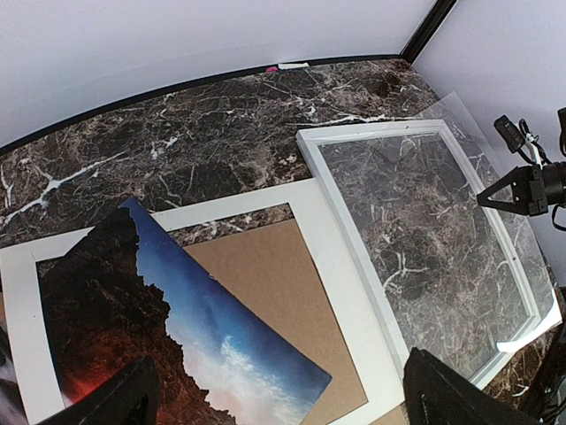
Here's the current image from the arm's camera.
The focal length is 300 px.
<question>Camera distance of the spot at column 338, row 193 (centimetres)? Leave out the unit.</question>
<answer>38.4</answer>
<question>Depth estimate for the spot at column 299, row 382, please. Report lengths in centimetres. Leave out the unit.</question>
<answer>27.7</answer>
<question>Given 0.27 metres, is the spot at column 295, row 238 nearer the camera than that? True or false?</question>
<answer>false</answer>
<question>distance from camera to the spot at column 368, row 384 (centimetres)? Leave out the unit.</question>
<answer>29.1</answer>
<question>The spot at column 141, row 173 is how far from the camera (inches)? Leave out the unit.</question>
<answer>13.2</answer>
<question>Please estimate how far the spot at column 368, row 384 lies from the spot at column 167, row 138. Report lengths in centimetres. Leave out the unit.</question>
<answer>38.1</answer>
